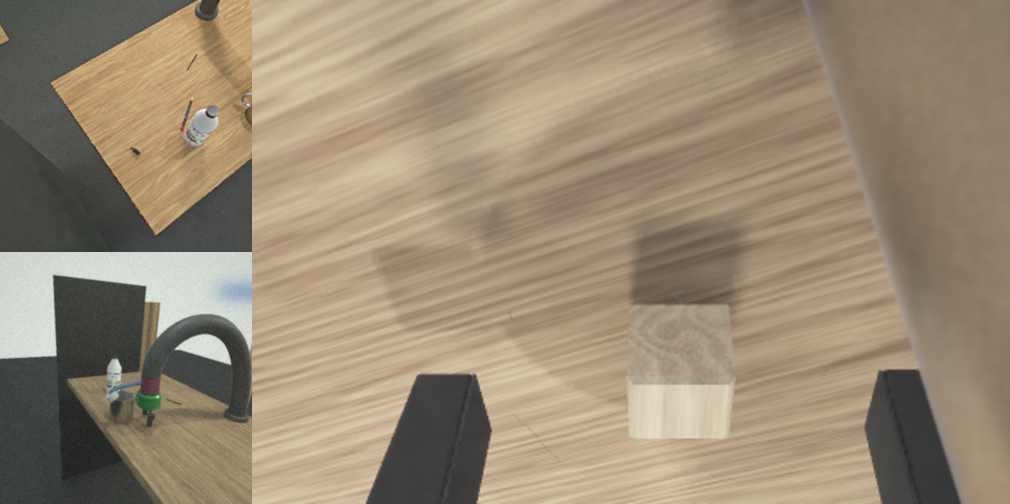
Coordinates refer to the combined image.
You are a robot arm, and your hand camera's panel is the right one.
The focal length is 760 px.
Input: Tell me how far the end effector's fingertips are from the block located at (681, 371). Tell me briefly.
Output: From the fingertips, the distance to the block located at (681, 371) comes to 0.7 cm.
